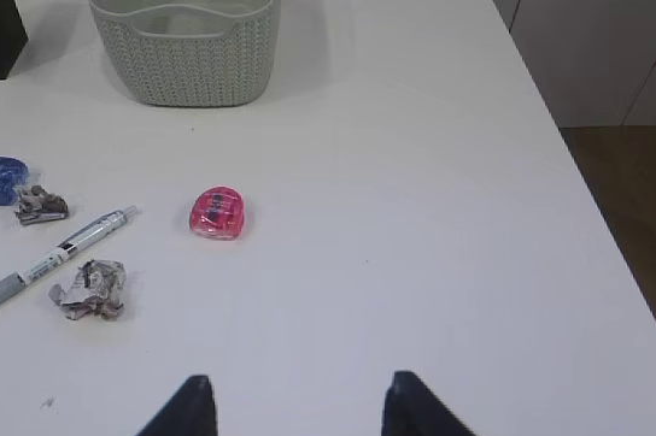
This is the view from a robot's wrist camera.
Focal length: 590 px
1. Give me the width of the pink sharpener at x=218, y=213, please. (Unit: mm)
39 mm
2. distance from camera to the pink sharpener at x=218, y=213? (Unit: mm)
430 mm
